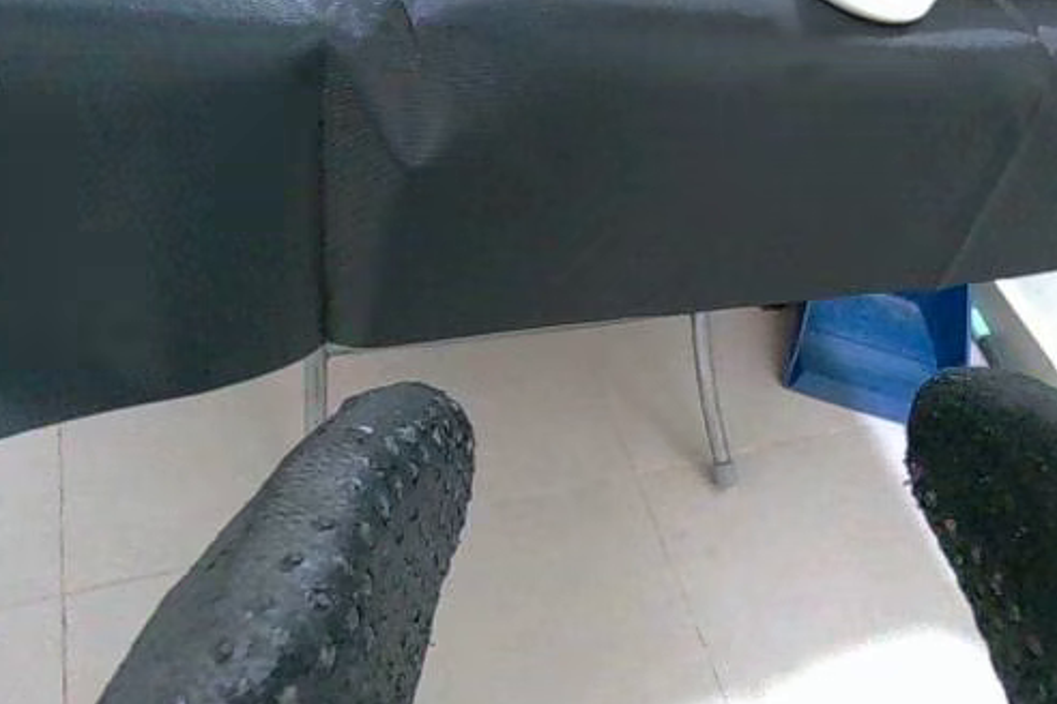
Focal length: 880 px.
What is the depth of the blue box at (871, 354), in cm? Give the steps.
Physical size ≈ 22.2 cm
Edges: (791, 354), (967, 354)
Apparent size = 967 − 791 = 176 px
Depth = focal length × physical size ÷ apparent size = 880 × 22.2 ÷ 176 = 111.0 cm
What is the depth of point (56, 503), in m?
0.82
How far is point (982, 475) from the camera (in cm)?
8.7
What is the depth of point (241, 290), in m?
0.27
